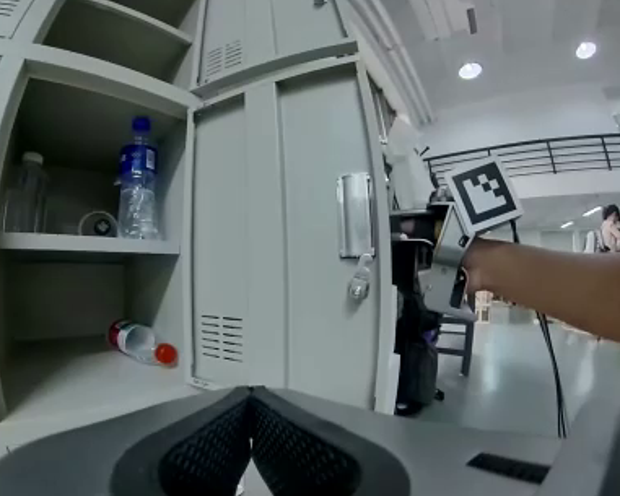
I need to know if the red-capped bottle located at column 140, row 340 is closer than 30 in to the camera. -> Yes
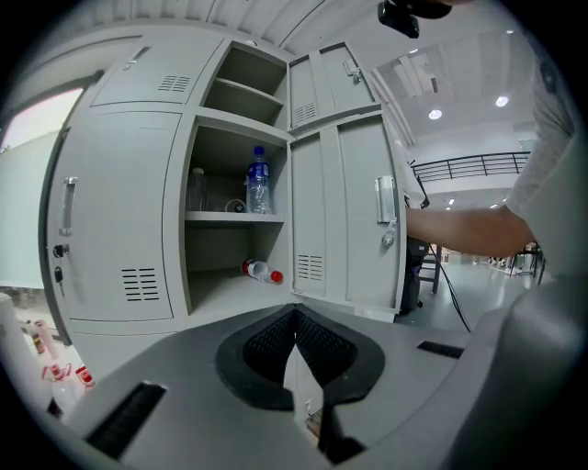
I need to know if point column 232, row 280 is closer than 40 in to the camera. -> Yes
